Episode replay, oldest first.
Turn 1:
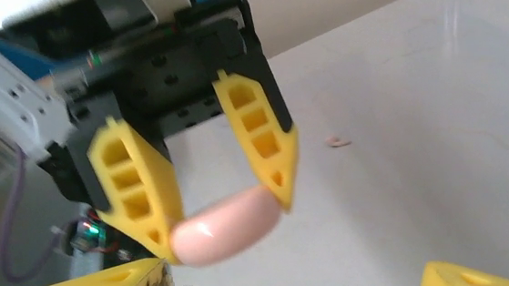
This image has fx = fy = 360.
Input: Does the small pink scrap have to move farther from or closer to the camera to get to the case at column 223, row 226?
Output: closer
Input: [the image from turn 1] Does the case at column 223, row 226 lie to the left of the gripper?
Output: Yes.
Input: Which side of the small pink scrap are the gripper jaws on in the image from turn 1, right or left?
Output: left
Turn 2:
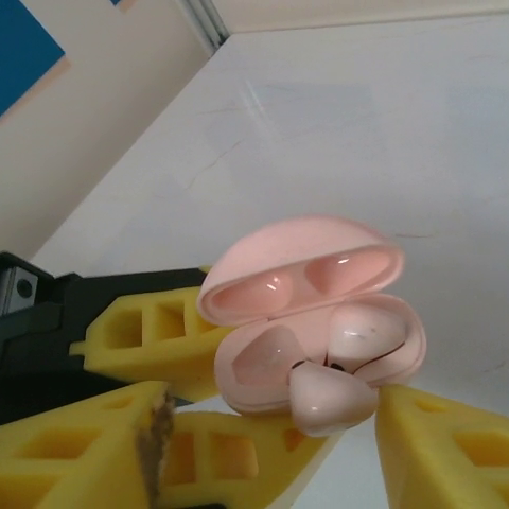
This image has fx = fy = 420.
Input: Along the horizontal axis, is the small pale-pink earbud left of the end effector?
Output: No.
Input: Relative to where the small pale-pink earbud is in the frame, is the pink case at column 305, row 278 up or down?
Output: up
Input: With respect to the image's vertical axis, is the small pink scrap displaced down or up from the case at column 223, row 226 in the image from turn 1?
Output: up
